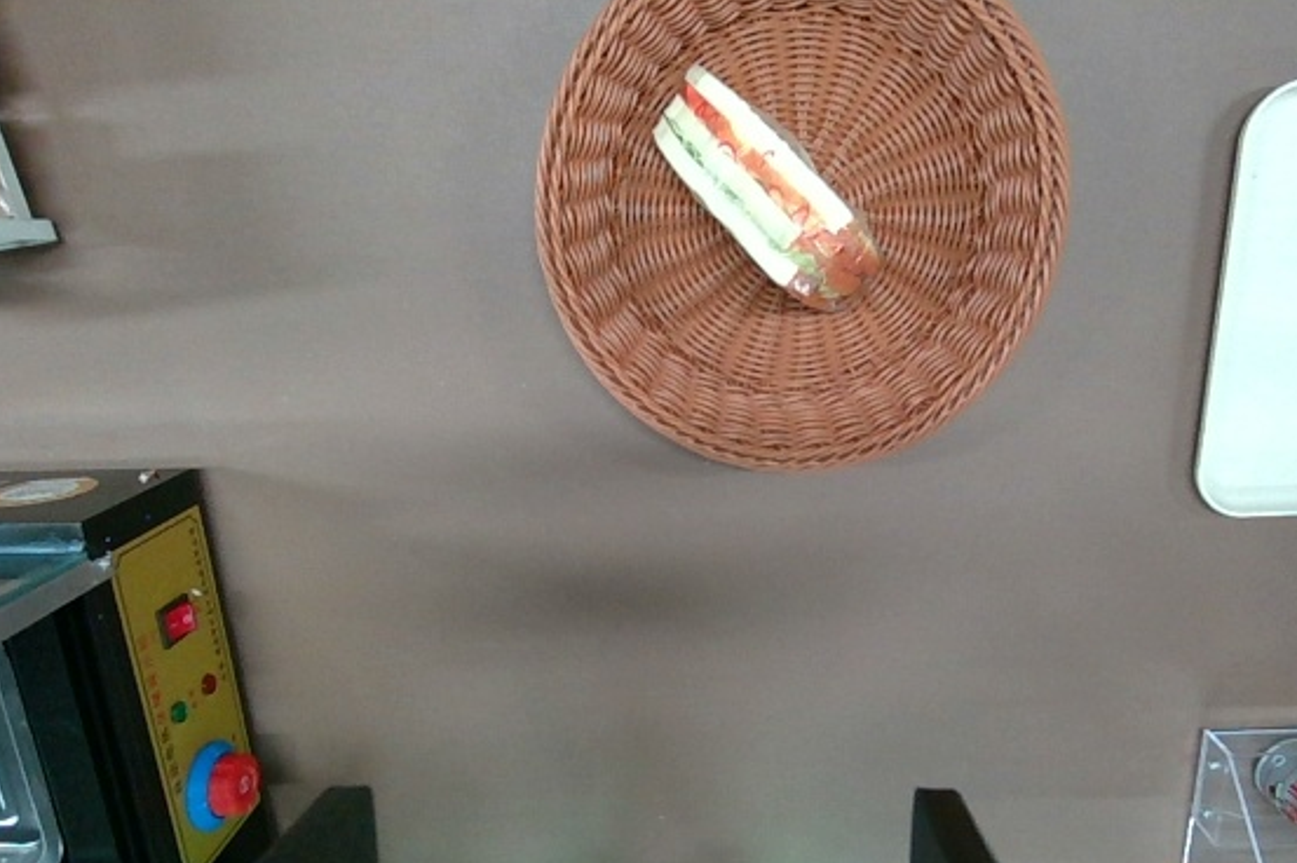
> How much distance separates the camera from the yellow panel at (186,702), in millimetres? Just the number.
584
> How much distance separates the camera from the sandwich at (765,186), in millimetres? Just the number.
453
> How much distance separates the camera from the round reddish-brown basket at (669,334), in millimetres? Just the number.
565
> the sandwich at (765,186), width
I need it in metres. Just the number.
0.051
